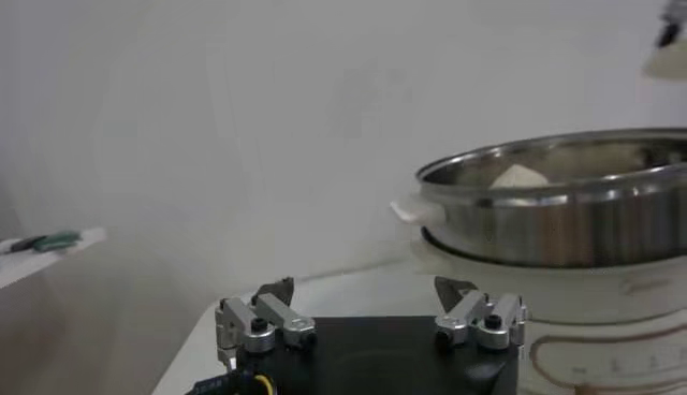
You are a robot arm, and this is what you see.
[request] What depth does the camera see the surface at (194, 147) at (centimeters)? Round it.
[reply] 67 cm
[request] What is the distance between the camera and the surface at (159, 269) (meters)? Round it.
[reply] 0.72 m
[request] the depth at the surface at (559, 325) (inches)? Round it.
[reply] 12 in
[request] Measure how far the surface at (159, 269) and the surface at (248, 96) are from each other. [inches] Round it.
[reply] 16 in
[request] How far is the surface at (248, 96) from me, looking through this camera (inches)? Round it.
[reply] 26 in
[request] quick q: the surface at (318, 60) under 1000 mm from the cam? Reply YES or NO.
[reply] YES
